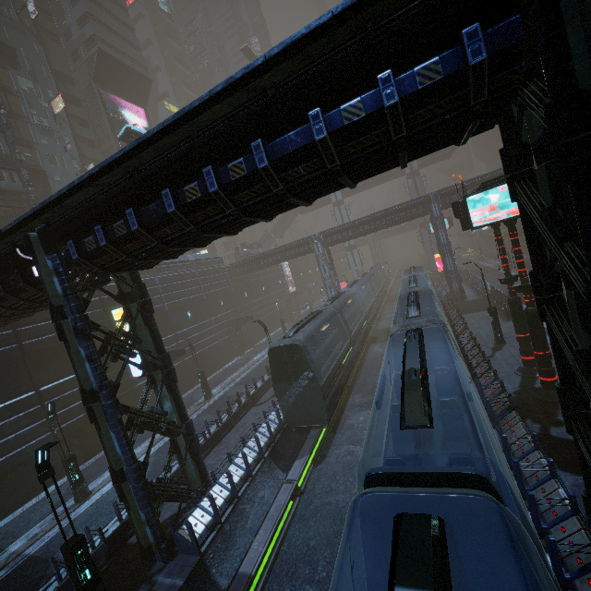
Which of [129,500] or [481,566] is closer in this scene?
[481,566]

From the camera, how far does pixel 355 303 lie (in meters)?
30.3

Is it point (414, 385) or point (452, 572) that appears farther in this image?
point (414, 385)

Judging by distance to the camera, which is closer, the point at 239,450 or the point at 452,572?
the point at 452,572

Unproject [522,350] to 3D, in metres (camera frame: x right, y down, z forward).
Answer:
(11.45, 2.78, 14.93)

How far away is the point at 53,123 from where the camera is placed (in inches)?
1448

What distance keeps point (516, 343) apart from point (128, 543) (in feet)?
74.6

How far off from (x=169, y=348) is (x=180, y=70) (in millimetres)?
76148

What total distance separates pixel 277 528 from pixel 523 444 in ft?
29.9

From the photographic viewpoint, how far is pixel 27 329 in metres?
19.2

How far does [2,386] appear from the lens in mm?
17656

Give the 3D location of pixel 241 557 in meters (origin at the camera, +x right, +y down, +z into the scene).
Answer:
(-1.95, 9.43, 10.64)

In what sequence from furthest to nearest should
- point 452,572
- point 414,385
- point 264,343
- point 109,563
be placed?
point 264,343 > point 109,563 > point 414,385 > point 452,572

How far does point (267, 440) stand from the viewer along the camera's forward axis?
1556cm

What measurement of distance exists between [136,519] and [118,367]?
642 inches

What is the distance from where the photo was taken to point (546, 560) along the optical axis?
7066mm

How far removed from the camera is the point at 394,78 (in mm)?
5191

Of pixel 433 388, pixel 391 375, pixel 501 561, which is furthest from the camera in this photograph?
pixel 391 375

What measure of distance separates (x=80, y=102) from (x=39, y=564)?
54.2m

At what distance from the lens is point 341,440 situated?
1598 cm

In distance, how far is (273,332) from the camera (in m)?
47.4

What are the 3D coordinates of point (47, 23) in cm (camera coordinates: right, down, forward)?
(-3438, -3770, 4097)

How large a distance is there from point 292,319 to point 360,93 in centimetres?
4972
